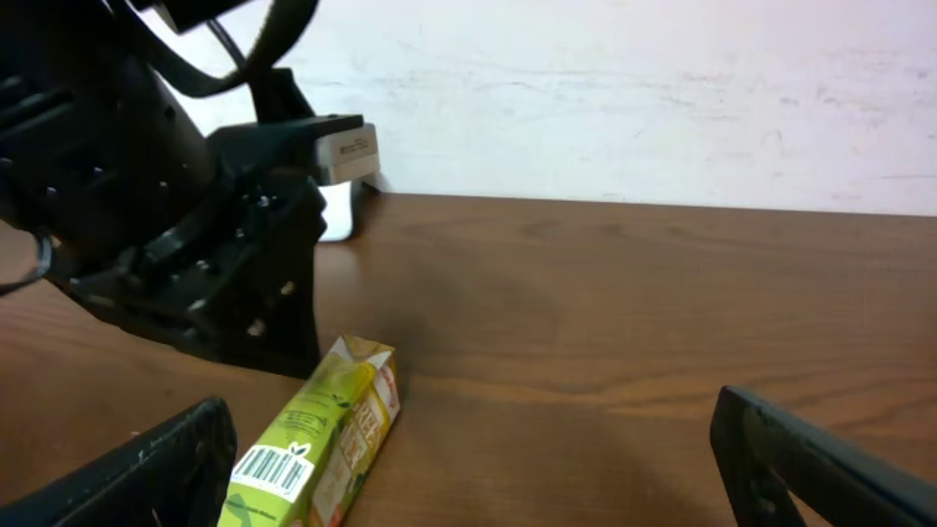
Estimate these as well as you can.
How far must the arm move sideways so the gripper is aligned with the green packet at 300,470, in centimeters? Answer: To be in line with the green packet at 300,470, the fingertips should slide 7.3 cm left.
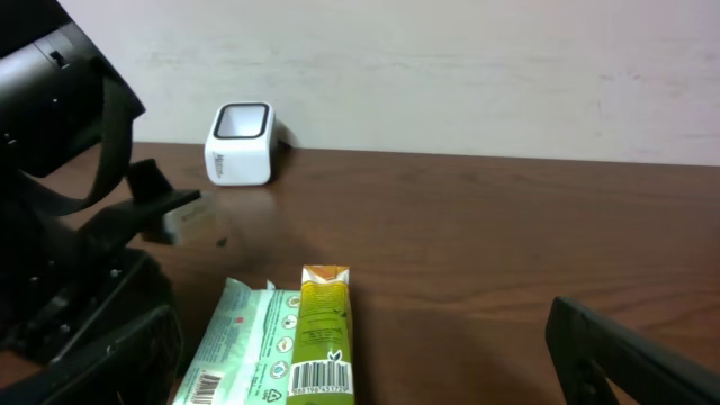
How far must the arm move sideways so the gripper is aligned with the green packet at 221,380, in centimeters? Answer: To be in line with the green packet at 221,380, the fingertips should slide 9.0 cm left.
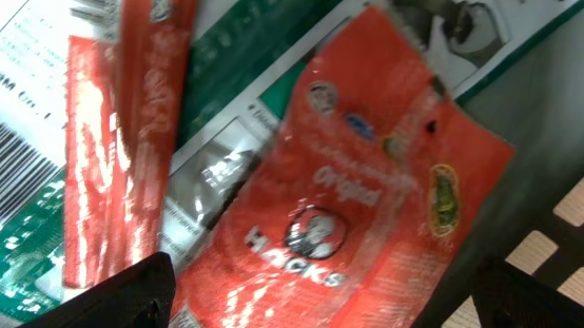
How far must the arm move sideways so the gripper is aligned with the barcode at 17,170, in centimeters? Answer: To be in line with the barcode at 17,170, the fingertips should slide 9.4 cm left.
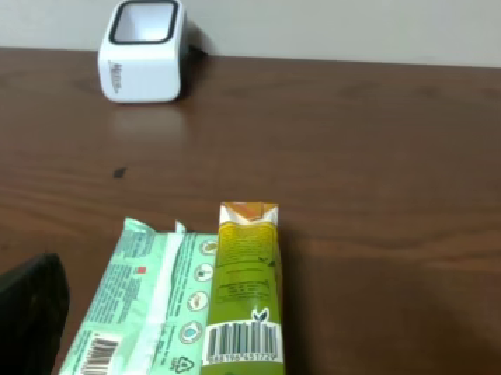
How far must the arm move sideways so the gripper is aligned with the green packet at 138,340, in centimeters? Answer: To be in line with the green packet at 138,340, the fingertips should slide 8.0 cm left.
